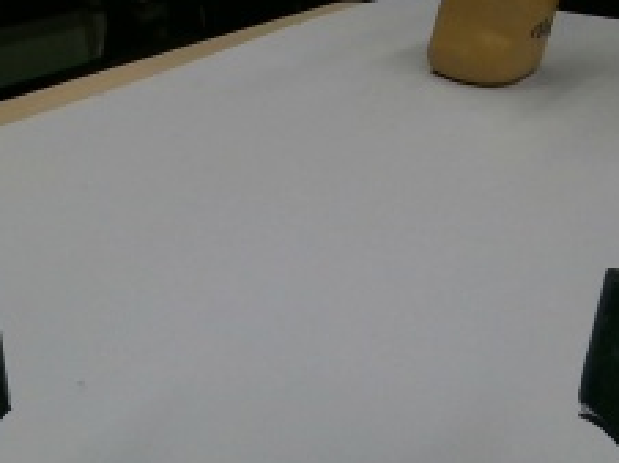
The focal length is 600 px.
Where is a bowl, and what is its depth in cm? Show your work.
Position in the image: (497, 26)
Endpoints: (441, 4), (547, 31)
Apparent span = √((547 - 441)² + (31 - 4)²) = 109 px
Actual span ≈ 6.8 cm
Depth = focal length · actual span / apparent span = 600 · 6.8 / 109 = 37.4 cm
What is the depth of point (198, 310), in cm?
22.0
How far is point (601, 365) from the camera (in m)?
0.093
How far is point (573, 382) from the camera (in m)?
0.187
